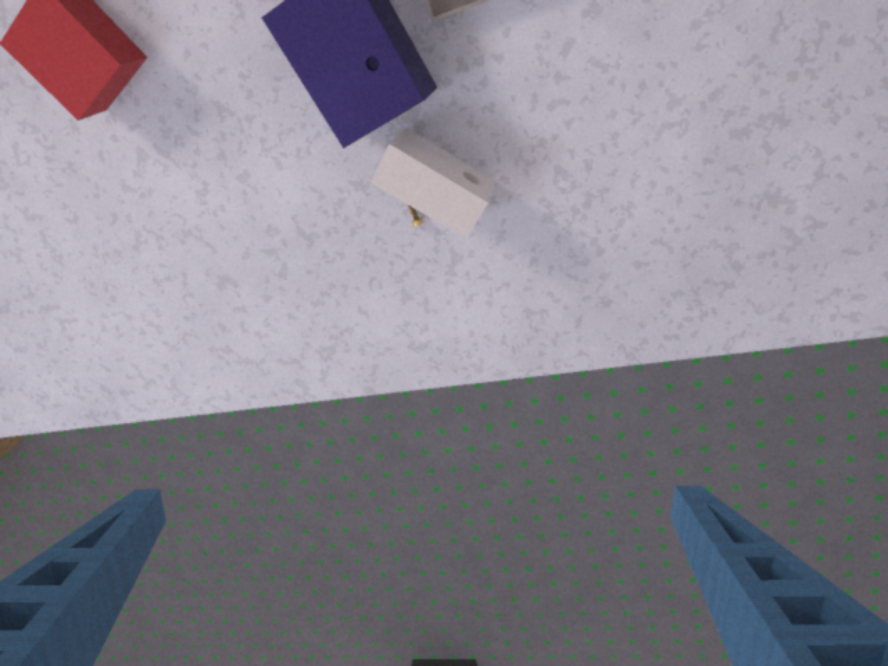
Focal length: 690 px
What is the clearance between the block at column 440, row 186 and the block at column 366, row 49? 1 centimeter
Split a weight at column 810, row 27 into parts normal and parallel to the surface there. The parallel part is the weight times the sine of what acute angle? 0°
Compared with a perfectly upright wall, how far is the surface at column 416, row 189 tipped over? 90°
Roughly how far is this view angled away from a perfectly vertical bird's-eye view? 31°
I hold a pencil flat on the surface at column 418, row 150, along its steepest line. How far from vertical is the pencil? 0°
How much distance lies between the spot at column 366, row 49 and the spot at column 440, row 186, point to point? 8 centimeters
